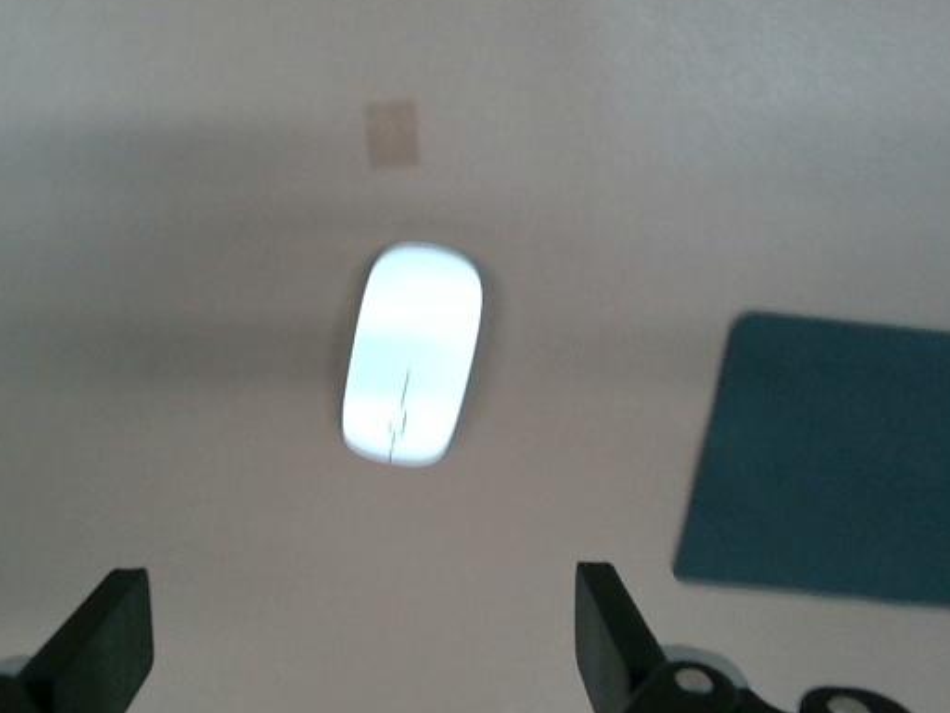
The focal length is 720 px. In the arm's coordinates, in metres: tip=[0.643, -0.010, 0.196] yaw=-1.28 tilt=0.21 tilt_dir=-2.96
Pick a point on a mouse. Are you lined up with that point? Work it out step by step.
Mouse: at (416, 335)
Spot straight below the gripper: (400, 315)
Gap right in the picture ≈ 0.009 m
Gap up in the picture ≈ -0.010 m
Picture right, in the arm's axes = (cos(yaw), sin(yaw)) = (cos(-1.28), sin(-1.28)) = (0.287, -0.958)
Picture up, in the arm's axes = (-sin(yaw), cos(yaw)) = (0.958, 0.287)
Move = gap right × picture right + gap up × picture up = 0.009 × (0.287, -0.958) + (-0.010) × (0.958, 0.287) = (-0.007, -0.011) m
New position = tip + move = (0.643, -0.010) + (-0.007, -0.011) = (0.636, -0.021) m
Length of the move = √((-0.007)² + (-0.011)²) = 0.013 m
Lined up (within 0.02 m)? 0.013 < 0.02, so yes
